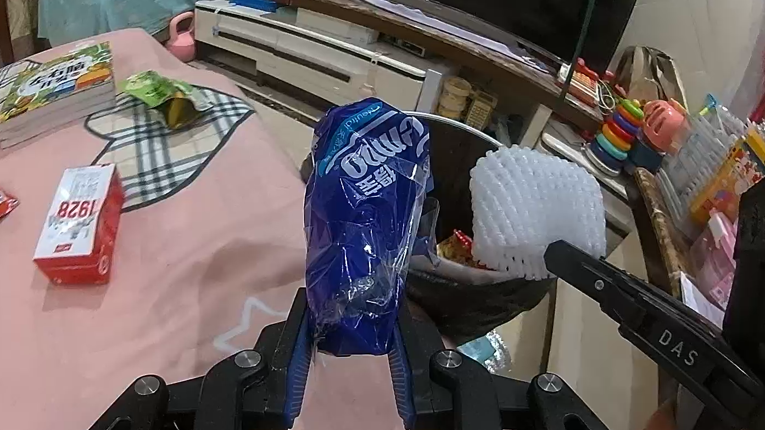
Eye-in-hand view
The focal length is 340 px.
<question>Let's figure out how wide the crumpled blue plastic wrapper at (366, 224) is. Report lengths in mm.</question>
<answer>39 mm</answer>
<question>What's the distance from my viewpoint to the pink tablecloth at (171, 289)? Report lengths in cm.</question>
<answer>18.1 cm</answer>
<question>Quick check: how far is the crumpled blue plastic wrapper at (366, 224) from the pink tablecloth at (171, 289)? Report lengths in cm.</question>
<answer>14.1 cm</answer>
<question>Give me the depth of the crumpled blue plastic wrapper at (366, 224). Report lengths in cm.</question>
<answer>10.7 cm</answer>
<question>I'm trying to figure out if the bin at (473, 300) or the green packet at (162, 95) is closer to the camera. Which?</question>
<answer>The bin</answer>
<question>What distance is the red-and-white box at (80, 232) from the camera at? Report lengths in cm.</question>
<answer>16.0 cm</answer>
